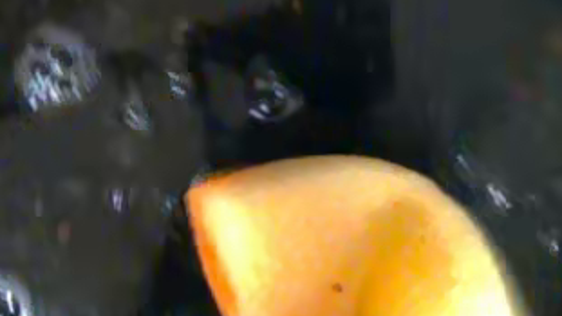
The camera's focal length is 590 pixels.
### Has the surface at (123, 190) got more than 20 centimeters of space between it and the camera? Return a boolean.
false

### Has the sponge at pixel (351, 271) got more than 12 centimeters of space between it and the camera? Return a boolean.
false

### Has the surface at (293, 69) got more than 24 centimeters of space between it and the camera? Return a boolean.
false

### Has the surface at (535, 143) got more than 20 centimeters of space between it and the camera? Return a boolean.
false

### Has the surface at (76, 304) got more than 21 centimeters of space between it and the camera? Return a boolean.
false

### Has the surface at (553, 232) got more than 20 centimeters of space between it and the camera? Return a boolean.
false

